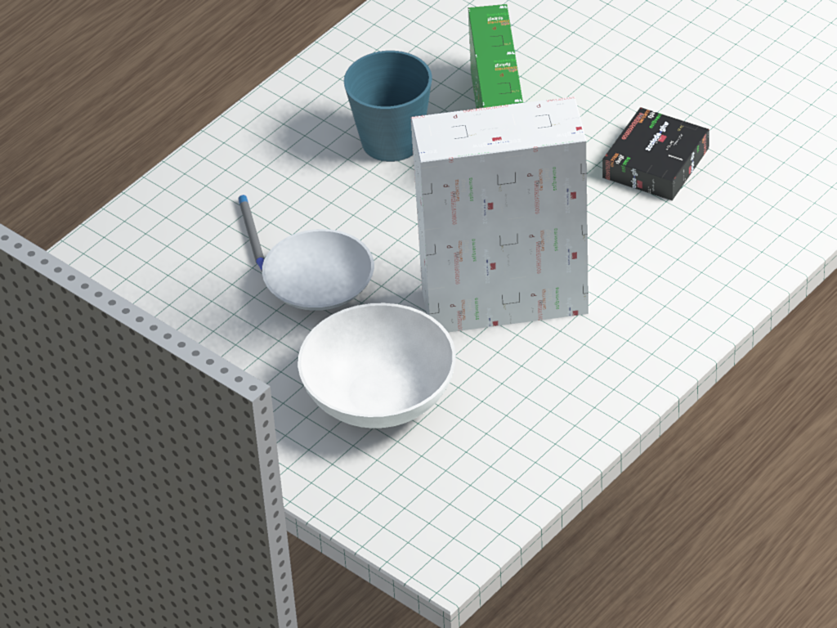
depth from camera for the bowl near (377, 364)
Report lengths in m.
3.10
Is the distance from the camera to the spot at pixel (233, 515) smaller than the distance from the camera to the cup near (387, 100)? Return a boolean.
true
Report the point-to-point distance between the box near (655, 154) and the cup near (387, 100). Report lengths in m.
0.28
